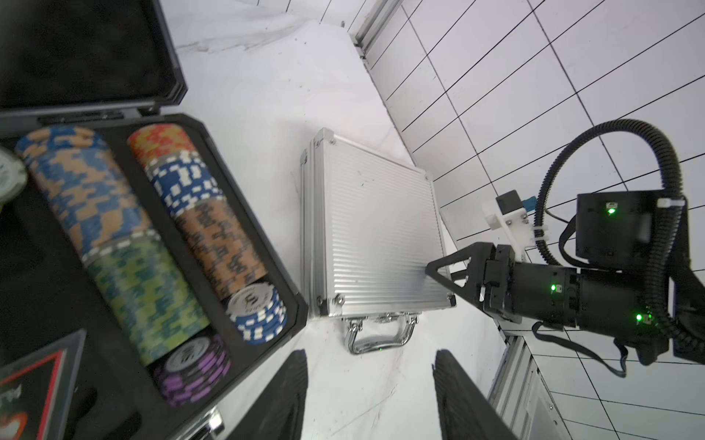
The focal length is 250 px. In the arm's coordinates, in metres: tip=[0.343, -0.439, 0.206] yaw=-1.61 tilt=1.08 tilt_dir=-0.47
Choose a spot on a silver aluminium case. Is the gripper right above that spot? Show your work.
Silver aluminium case: at (373, 228)
Spot straight below the gripper: (240, 355)
Error right in the picture ≈ 0.111 m
Error up in the picture ≈ 0.127 m
Picture right, in the arm's axes = (cos(yaw), sin(yaw)) = (cos(-1.61), sin(-1.61)) = (-0.039, -0.999)
Picture up, in the arm's axes = (-sin(yaw), cos(yaw)) = (0.999, -0.039)
Move = error right × picture right + error up × picture up = 0.111 × (-0.039, -0.999) + 0.127 × (0.999, -0.039) = (0.123, -0.116) m
New position = tip + move = (0.343, -0.439) + (0.123, -0.116) = (0.466, -0.555) m
Distance to move = √(0.123² + (-0.116)²) = 0.169 m
Lined up (within 0.02 m)? 0.169 ≥ 0.02, so no
